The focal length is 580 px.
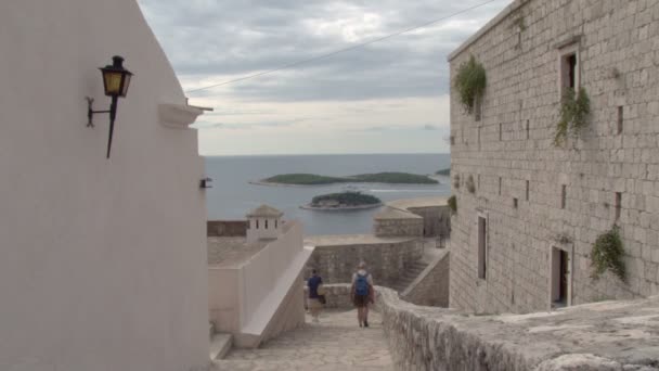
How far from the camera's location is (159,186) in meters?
5.76

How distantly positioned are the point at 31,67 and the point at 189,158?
363 cm

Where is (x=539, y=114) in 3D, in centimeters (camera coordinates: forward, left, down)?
(937, -339, -115)

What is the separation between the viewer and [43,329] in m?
3.37

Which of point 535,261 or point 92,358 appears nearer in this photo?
point 92,358

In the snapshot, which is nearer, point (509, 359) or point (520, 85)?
point (509, 359)

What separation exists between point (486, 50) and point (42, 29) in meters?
9.90

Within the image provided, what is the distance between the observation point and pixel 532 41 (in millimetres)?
9406

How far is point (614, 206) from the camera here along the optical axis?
7207mm

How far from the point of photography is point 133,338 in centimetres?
492

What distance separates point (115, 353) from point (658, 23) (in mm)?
6191

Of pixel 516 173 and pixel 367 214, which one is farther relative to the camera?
pixel 367 214

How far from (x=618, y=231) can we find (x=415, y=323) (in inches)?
128

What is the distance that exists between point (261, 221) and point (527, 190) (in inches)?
232

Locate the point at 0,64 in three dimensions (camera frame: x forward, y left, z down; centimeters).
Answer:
(295, 167, -61)

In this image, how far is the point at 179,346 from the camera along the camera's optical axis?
6.23 meters

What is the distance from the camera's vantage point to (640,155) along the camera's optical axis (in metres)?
6.59

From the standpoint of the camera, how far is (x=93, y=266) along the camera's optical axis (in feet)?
13.6

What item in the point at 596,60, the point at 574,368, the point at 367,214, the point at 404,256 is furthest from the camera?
the point at 367,214

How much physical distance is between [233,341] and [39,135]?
18.9 ft

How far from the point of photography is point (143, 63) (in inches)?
211

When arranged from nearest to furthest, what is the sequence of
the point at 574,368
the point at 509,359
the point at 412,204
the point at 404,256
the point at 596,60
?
the point at 574,368
the point at 509,359
the point at 596,60
the point at 404,256
the point at 412,204

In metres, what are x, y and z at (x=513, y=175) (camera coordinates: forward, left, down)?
(10.66, -3.37, -0.19)
